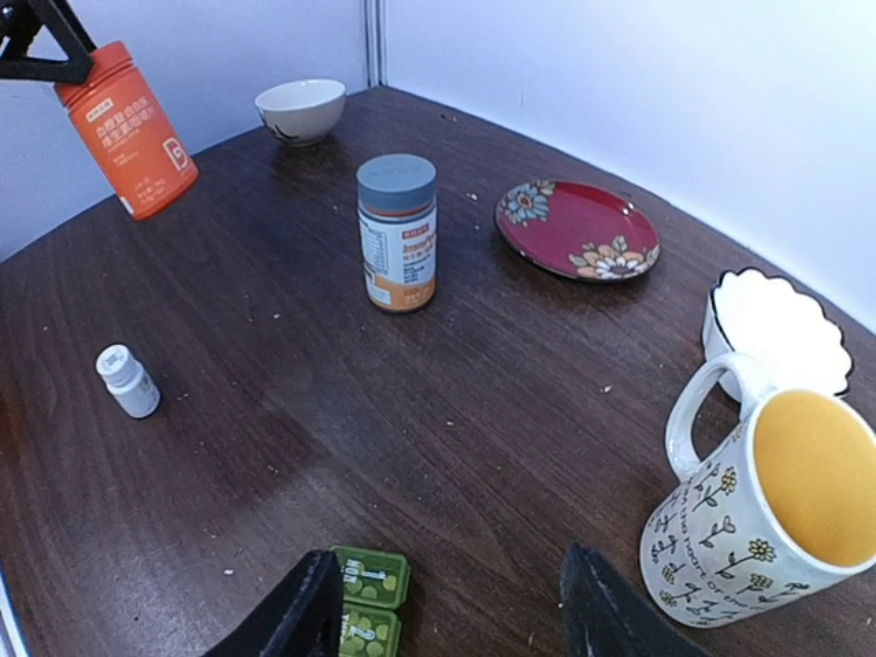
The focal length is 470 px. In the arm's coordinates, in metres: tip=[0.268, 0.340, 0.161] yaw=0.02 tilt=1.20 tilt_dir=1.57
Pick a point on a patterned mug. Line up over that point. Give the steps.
Patterned mug: pixel (768, 520)
Where the gripper would land: (442, 642)
Offset right in the image ≈ 0.112 m
Offset up in the image ≈ 0.014 m
Image right, in the arm's axes = (cos(yaw), sin(yaw)) = (cos(0.02), sin(0.02)) = (1.000, 0.020)
Image up, in the arm's axes = (-sin(yaw), cos(yaw)) = (-0.020, 1.000)
Move = offset right × image right + offset up × image up = 0.112 × (1.000, 0.020) + 0.014 × (-0.020, 1.000) = (0.112, 0.016) m
New position = tip + move = (0.268, 0.340) + (0.112, 0.016) = (0.380, 0.356) m
Distance to move = √(0.112² + 0.016²) = 0.113 m
Lined up already (within 0.02 m)? 0.113 ≥ 0.02, so no
